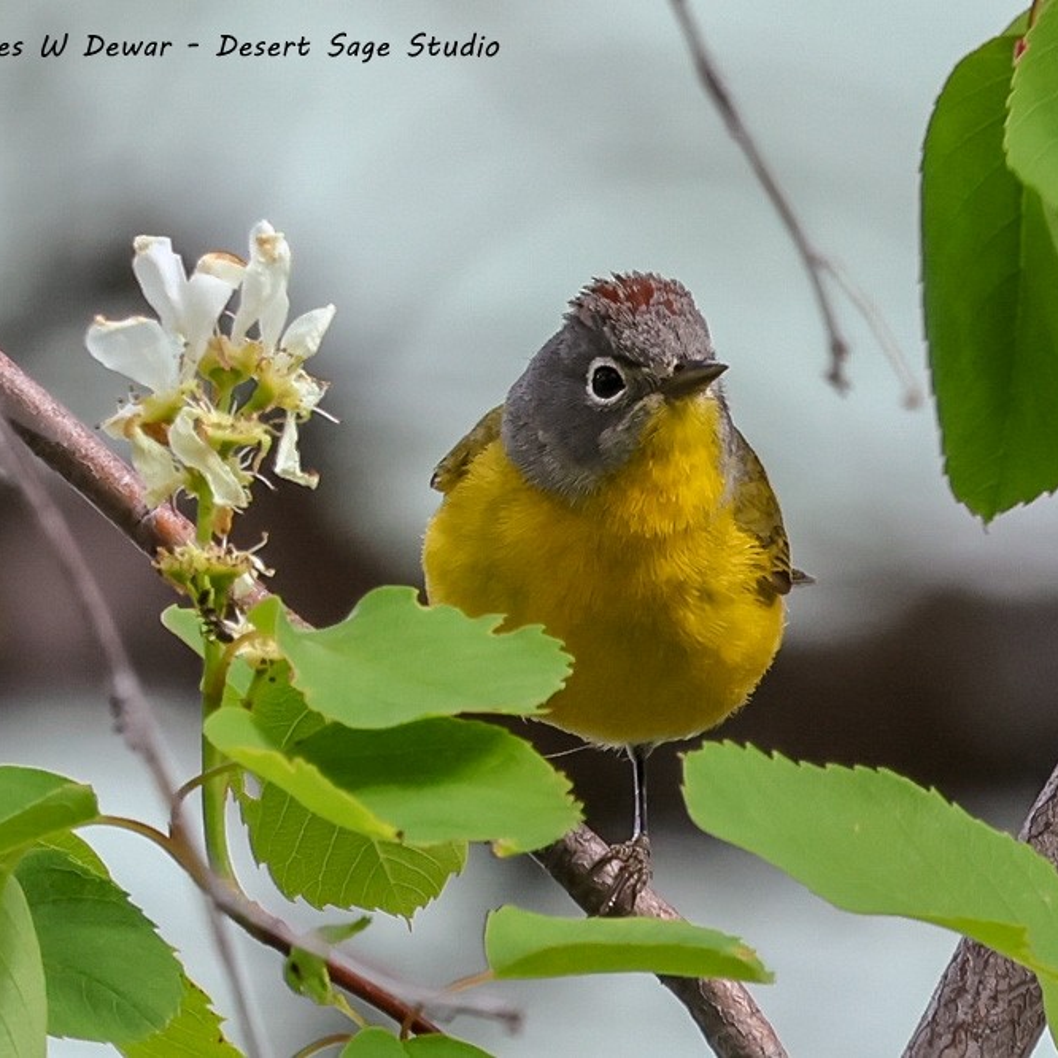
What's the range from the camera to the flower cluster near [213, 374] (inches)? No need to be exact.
13

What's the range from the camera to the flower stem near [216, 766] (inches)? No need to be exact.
12

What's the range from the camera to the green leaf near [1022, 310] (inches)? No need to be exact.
15

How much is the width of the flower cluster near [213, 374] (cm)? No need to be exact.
3

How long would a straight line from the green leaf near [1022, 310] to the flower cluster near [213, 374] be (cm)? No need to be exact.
12

